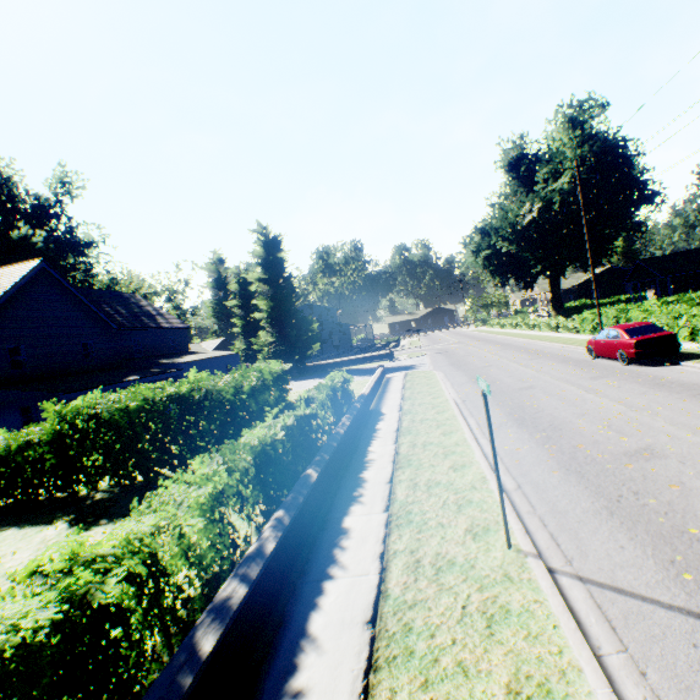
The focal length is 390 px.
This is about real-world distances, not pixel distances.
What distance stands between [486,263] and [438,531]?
47.8 m

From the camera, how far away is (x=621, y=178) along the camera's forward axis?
42199 mm

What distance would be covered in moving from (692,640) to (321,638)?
3683 mm

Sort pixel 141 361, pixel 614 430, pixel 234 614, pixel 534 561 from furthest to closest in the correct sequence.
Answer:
pixel 141 361 > pixel 614 430 > pixel 534 561 > pixel 234 614

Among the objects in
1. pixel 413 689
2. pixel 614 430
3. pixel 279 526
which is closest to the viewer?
pixel 413 689

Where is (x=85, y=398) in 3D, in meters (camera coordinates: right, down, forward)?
(-7.53, 1.38, 11.44)

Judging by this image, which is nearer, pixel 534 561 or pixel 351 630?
pixel 351 630

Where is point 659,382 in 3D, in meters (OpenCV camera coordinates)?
(10.38, 1.10, 12.80)

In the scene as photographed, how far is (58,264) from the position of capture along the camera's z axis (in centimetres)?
3504

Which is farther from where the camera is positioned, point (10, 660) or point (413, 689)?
point (413, 689)

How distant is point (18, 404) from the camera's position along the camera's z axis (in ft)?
74.7

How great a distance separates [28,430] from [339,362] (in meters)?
30.8

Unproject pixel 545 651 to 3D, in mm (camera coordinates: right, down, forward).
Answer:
(1869, 2880, 3693)

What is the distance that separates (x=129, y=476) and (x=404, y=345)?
51.0m

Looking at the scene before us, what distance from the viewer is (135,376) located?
25.6 meters

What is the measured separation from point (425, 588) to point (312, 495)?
2.95 m

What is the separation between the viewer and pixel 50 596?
3245mm

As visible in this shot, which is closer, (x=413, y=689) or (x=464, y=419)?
(x=413, y=689)

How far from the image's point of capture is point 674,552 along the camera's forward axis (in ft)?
15.8

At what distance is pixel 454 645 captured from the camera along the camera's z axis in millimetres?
3968

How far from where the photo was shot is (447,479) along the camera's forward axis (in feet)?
26.4

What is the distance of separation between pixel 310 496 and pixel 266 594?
91.1 inches

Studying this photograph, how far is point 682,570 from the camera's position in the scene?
4.49 meters
